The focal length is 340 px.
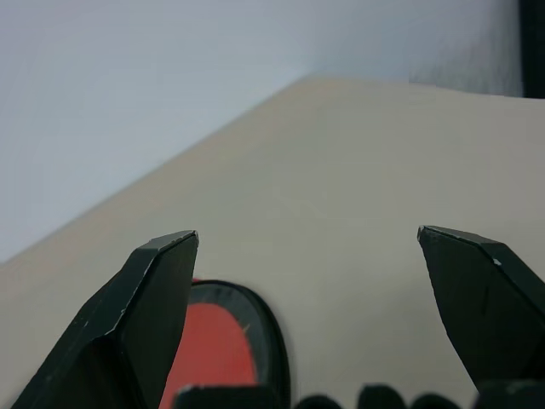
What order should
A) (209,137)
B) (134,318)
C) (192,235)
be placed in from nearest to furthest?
(134,318) < (192,235) < (209,137)

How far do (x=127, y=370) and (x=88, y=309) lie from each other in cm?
1.3

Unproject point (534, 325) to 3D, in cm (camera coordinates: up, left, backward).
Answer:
(-2.2, -4.9, -6.1)

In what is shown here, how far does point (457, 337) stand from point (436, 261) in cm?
2.0

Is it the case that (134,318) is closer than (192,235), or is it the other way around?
(134,318)

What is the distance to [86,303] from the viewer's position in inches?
2.51

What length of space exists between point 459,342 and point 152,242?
0.081 meters

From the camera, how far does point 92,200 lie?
55.8cm

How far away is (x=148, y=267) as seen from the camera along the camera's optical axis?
0.234 feet

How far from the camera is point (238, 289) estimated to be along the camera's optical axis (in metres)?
0.244

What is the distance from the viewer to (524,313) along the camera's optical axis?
0.205ft

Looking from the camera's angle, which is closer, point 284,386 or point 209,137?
point 284,386

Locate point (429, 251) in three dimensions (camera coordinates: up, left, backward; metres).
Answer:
(-0.014, -0.047, -0.097)

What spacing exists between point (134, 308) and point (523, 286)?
0.246 ft

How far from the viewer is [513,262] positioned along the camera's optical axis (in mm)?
70

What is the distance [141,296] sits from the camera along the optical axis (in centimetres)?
6.5

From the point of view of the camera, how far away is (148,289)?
68 millimetres

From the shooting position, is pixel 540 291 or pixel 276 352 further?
pixel 276 352

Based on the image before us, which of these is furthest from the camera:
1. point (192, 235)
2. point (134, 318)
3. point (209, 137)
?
point (209, 137)

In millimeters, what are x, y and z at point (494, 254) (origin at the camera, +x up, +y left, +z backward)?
(-11, -50, -73)

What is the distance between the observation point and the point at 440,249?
9.1cm

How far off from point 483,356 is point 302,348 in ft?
0.502
